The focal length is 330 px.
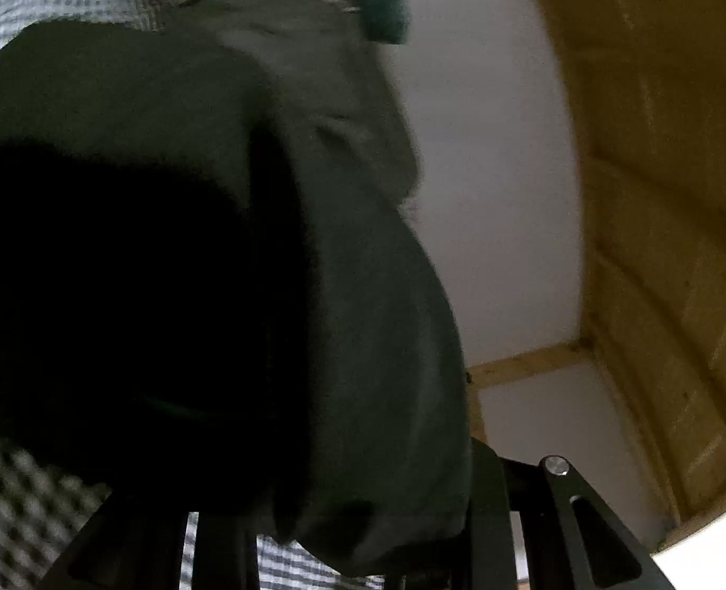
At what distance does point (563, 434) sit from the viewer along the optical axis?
1187mm

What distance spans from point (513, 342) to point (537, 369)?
0.200 m

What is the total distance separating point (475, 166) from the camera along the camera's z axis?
110.3 cm

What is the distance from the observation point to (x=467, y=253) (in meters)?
1.331

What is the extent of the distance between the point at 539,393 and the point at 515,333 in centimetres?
33.9

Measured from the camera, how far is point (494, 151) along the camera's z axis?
1.057 m

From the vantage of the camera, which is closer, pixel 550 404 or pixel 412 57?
pixel 412 57

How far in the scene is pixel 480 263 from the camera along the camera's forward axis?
53.25 inches

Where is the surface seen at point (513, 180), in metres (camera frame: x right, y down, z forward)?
(0.577, -0.445, 1.115)

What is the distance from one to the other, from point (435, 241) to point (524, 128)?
591 mm

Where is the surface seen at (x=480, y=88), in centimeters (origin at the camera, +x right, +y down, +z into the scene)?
(40.4, -71.9, 91.5)

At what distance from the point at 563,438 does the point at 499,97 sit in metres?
1.428

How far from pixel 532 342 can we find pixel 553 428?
0.518 metres

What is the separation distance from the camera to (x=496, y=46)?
31.79 inches

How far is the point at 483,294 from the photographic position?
4.762ft

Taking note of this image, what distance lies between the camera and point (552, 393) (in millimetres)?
1376

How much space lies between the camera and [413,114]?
3.286ft

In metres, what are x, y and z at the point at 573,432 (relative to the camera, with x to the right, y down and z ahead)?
(0.965, 0.617, 1.168)

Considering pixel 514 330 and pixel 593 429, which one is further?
pixel 514 330

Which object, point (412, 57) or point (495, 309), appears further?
point (495, 309)

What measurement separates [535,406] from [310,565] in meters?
1.435
